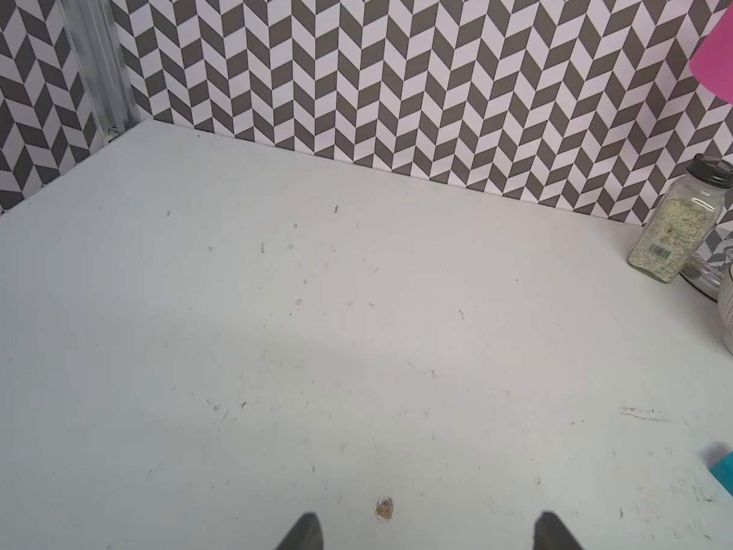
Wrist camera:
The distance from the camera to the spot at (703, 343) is 33.4 cm.
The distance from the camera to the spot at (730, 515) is 21.8 cm.
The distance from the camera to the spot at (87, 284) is 32.0 cm.
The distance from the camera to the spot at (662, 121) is 44.2 cm.
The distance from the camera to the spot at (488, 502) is 21.8 cm.
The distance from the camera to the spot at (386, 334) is 30.7 cm.
